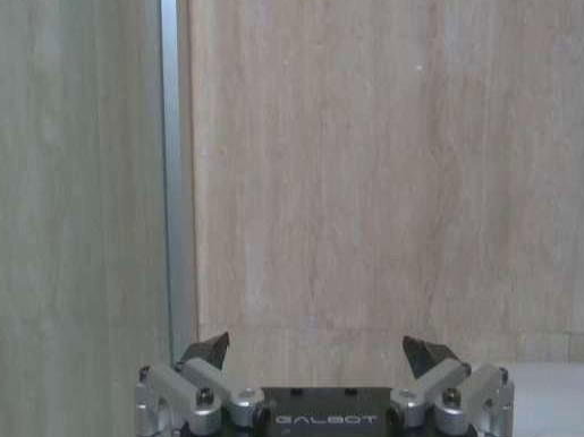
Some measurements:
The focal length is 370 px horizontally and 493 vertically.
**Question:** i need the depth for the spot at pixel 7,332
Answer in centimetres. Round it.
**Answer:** Somewhere near 55 cm.

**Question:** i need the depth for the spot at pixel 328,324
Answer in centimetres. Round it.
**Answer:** Somewhere near 48 cm.

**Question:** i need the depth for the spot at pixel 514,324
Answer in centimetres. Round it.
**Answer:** Somewhere near 45 cm.

